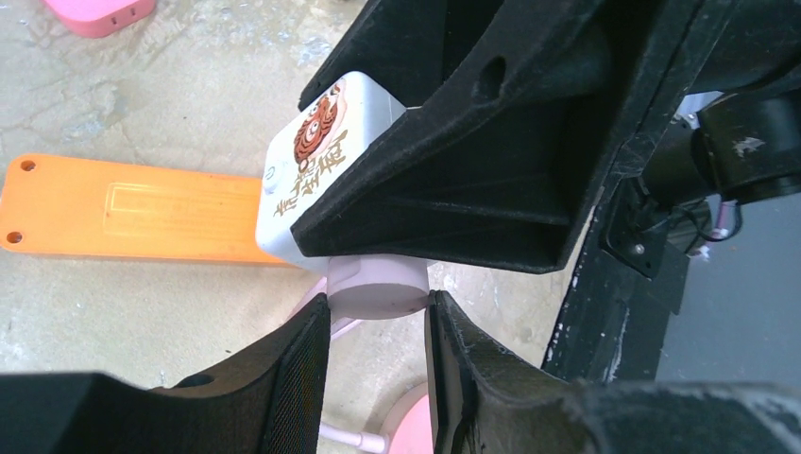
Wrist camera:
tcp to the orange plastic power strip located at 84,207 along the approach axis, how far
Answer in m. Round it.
0.06 metres.
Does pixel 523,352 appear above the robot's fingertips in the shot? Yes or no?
No.
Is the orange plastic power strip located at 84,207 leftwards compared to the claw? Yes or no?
Yes.
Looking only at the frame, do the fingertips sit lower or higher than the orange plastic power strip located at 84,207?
Lower.
